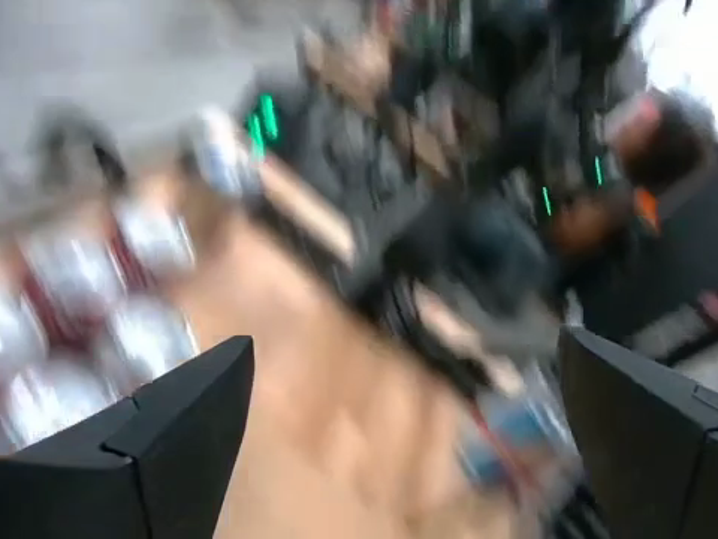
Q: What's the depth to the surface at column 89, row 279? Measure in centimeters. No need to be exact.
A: 29 cm.
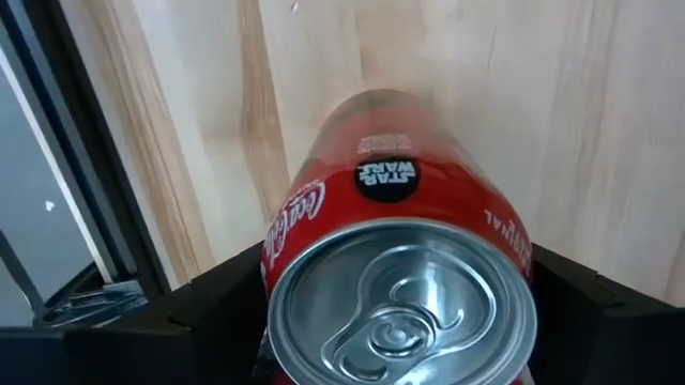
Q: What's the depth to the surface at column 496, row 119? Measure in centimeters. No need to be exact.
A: 17 cm.
